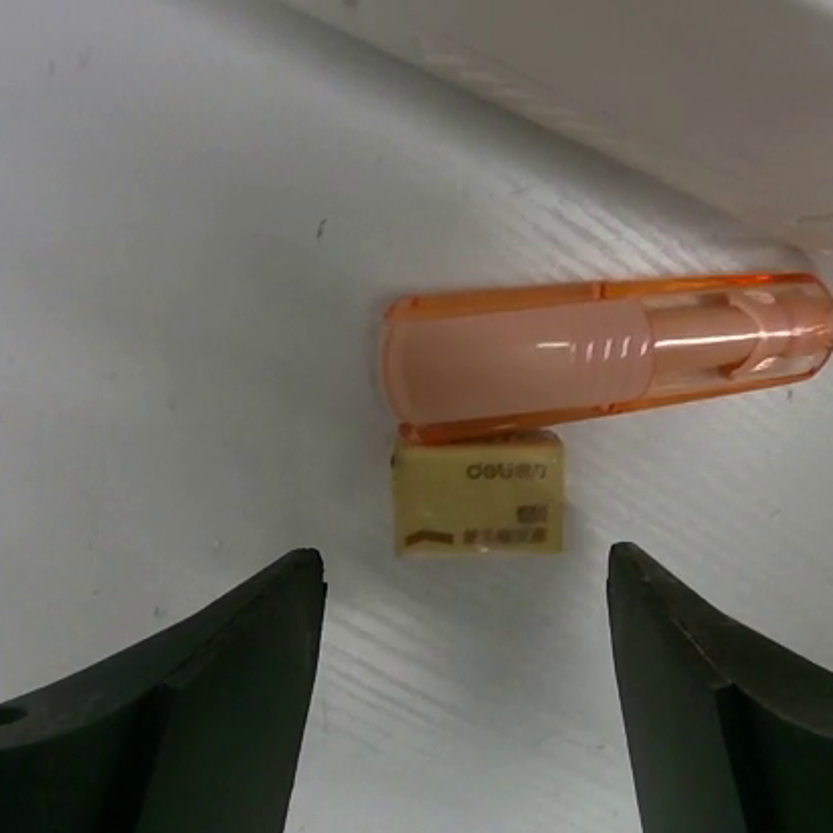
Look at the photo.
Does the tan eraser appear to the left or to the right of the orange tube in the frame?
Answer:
left
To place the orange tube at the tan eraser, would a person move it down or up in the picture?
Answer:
down
